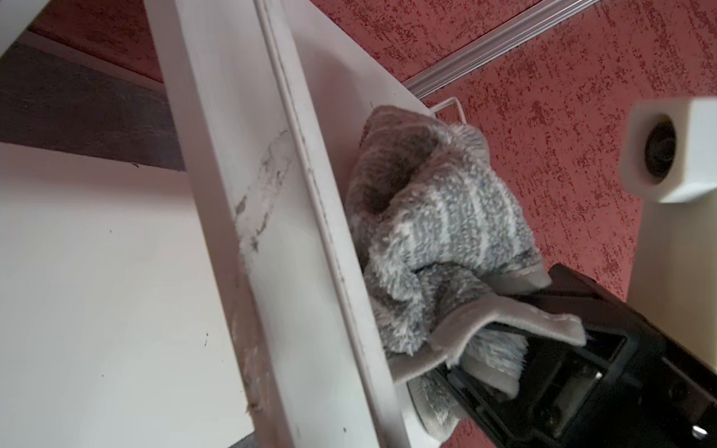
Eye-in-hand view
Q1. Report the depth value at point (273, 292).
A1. Somewhere near 0.104 metres.

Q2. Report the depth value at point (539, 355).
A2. Somewhere near 0.140 metres.

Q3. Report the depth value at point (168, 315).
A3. Somewhere near 0.272 metres.

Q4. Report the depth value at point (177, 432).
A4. Somewhere near 0.249 metres.

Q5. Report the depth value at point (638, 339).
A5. Somewhere near 0.126 metres.

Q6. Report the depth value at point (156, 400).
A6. Somewhere near 0.245 metres.

